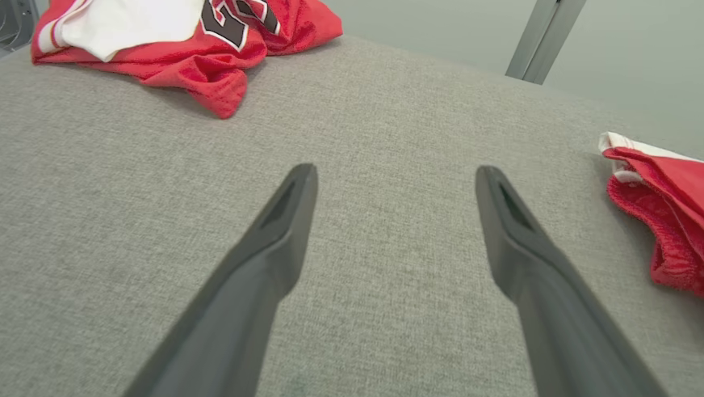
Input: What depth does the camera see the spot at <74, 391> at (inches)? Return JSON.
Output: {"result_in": 6.2}
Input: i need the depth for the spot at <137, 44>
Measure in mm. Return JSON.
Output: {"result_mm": 281}
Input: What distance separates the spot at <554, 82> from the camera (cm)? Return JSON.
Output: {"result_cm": 69.5}
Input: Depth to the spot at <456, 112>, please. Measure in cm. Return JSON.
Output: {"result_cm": 31.4}
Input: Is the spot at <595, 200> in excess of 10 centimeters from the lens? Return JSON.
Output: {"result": true}
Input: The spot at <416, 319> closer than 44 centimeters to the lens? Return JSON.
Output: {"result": true}
